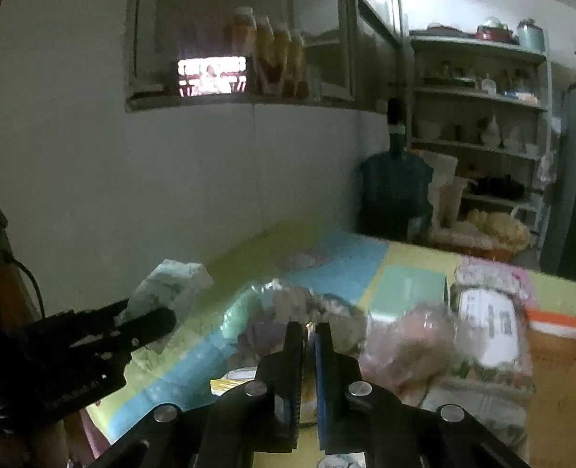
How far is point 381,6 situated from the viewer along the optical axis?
1.617m

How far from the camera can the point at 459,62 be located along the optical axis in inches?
64.41

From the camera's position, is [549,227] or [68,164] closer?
[68,164]

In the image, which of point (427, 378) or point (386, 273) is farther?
point (386, 273)

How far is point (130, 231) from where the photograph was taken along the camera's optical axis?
338mm

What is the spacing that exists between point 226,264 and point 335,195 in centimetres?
50.9

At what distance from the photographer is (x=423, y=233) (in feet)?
3.274

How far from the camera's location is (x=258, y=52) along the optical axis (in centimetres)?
47.5

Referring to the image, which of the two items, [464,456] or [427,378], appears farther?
[427,378]

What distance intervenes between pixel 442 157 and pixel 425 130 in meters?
0.687

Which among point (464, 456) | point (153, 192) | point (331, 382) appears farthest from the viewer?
point (153, 192)

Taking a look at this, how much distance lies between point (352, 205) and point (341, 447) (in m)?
1.004

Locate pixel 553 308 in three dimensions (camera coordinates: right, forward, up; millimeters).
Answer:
(361, 267, -96)

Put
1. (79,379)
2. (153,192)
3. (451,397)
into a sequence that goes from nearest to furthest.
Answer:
(79,379)
(451,397)
(153,192)

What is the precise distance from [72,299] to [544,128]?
7.640 ft

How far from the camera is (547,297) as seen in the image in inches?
11.52

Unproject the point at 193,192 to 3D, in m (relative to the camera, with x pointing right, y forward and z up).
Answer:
(-0.144, 0.424, 0.064)

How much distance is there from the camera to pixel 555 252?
1.349 metres

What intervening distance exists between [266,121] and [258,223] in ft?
0.666

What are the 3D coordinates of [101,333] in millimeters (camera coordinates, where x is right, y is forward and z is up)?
(-140, 176, -70)

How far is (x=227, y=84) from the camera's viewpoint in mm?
441

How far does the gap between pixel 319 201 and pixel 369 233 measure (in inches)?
15.41

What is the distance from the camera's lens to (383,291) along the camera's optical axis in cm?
25.2
